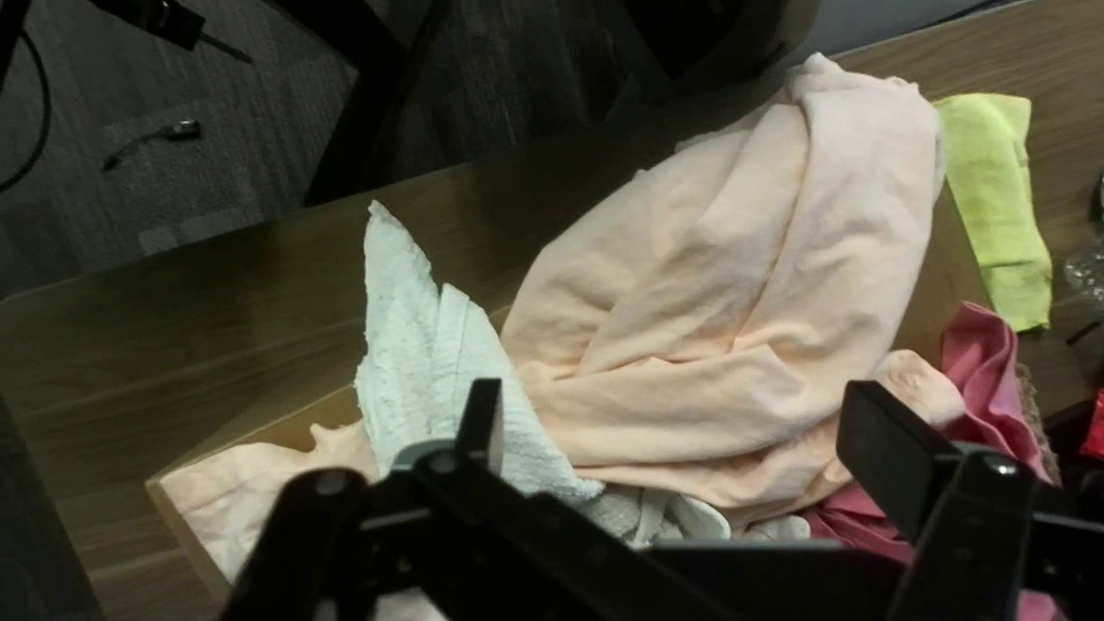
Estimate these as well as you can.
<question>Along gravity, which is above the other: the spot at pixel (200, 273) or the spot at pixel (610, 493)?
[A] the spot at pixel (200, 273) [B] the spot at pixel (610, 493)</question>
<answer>[B]</answer>
